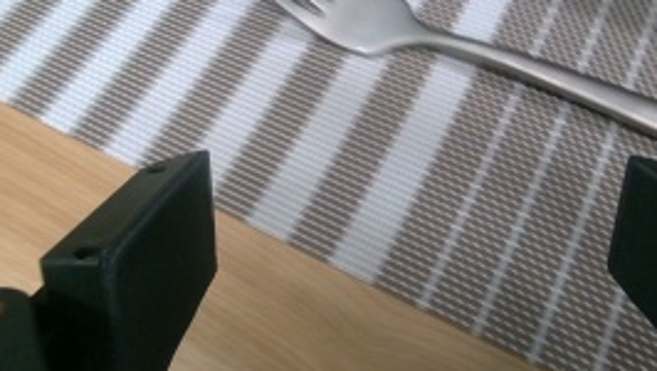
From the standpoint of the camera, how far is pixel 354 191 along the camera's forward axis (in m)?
0.132

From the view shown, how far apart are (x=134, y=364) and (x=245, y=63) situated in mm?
98

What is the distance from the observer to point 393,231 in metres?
0.127

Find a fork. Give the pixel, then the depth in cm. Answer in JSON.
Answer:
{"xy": [480, 50], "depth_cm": 13.8}

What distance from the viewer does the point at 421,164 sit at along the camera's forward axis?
0.133m

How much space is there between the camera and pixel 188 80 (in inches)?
5.93

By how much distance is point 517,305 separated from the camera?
0.386 ft

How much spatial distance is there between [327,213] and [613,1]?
0.101 metres

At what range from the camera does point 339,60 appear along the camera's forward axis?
0.484ft

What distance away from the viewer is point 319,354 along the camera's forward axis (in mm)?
119

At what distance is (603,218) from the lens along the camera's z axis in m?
0.123

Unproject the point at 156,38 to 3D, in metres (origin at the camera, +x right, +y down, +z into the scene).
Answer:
(-0.050, -0.043, 0.157)

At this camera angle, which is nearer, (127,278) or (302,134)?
(127,278)

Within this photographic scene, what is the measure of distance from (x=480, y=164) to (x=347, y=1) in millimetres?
61

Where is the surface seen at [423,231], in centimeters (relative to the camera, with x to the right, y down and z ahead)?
(2.3, 1.1, 12.7)

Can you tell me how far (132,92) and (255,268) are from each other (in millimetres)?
63

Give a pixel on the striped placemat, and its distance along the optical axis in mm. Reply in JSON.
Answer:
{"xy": [431, 171], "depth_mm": 132}

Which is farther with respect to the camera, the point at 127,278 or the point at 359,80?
the point at 359,80

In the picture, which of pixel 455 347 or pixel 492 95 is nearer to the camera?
pixel 455 347
